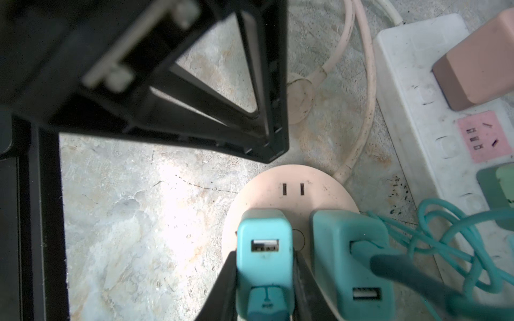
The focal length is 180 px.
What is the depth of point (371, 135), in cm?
16.8
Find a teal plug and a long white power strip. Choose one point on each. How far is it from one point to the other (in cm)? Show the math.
Teal plug: at (265, 231), depth ≈ 8.2 cm
Long white power strip: at (447, 143), depth ≈ 13.5 cm
Offset in the image plane ≈ 14.3 cm
Depth offset = 13.5 - 8.2 = 5.3 cm
Total distance = √(offset in the image plane² + depth offset²) = √(14.3² + 5.3²) = 15.3 cm
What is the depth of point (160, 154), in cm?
16.0
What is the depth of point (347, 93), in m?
0.174
